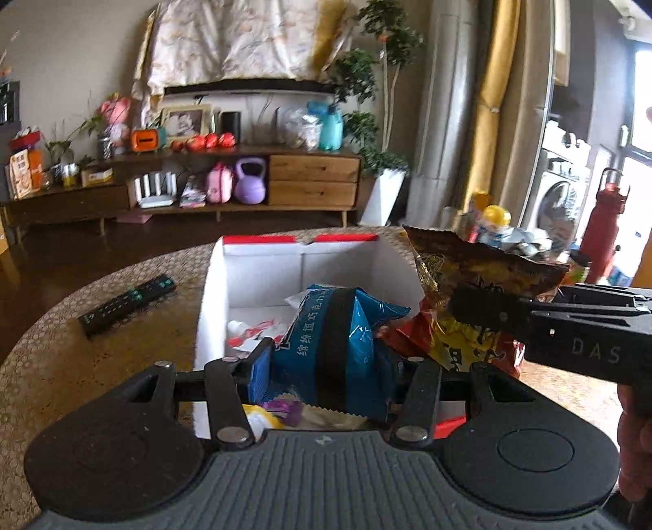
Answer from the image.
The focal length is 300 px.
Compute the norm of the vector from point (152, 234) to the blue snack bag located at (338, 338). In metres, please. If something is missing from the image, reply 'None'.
1.80 metres
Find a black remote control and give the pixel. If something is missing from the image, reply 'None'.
(126, 304)
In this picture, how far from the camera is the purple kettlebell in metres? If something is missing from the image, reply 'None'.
1.59 metres
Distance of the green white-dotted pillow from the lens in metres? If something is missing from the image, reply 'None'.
None
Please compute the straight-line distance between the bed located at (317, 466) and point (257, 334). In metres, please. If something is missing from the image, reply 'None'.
None
